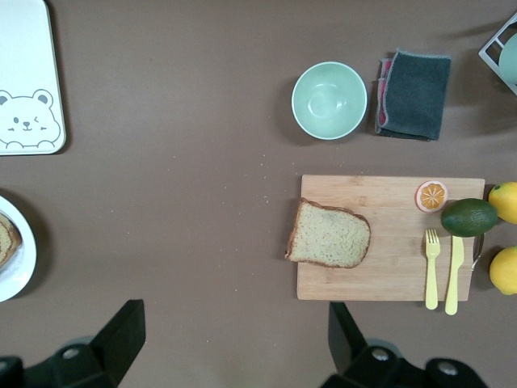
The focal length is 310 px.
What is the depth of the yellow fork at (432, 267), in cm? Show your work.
Actual size ~ 15.6 cm
Edge pixels: (432, 229), (432, 309)
Apparent size = 309 - 229 = 80 px
Depth = focal length * actual size / apparent size = 310 * 15.6 / 80 = 60.5 cm
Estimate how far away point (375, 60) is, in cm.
53.7
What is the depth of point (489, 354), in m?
0.631
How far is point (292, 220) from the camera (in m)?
0.587
